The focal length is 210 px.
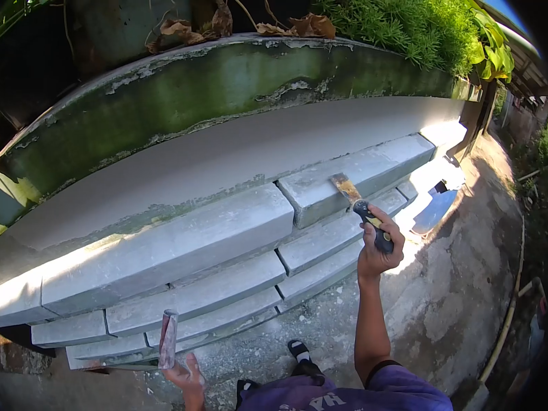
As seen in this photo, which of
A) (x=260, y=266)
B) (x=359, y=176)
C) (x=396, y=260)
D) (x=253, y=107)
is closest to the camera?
(x=253, y=107)

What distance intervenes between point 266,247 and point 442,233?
2.445 meters

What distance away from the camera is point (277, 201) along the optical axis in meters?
0.390

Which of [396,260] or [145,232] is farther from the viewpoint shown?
[145,232]

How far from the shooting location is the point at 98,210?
0.891ft

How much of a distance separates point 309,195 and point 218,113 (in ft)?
0.849

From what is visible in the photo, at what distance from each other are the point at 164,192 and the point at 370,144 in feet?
1.672

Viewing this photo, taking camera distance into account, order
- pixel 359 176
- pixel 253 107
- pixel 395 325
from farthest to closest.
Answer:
pixel 395 325, pixel 359 176, pixel 253 107

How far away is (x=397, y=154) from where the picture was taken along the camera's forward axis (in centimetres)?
50.1

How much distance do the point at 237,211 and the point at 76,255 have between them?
1.201 ft

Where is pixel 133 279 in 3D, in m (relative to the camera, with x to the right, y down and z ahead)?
(-0.242, 0.130, 0.290)

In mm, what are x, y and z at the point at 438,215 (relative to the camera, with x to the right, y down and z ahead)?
(1540, 84, 1510)

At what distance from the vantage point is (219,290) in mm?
540

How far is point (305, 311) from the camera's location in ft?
4.631

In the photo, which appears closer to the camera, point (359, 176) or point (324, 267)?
point (359, 176)

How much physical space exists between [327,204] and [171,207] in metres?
0.300

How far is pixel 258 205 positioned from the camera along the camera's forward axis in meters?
0.385

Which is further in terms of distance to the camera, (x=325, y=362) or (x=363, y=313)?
(x=325, y=362)

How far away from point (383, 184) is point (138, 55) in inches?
22.66

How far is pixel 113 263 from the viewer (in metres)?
0.286

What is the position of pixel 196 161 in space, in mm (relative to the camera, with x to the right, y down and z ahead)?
(-132, -77, 341)

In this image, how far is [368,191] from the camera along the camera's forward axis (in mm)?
478

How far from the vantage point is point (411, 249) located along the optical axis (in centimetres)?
177.8
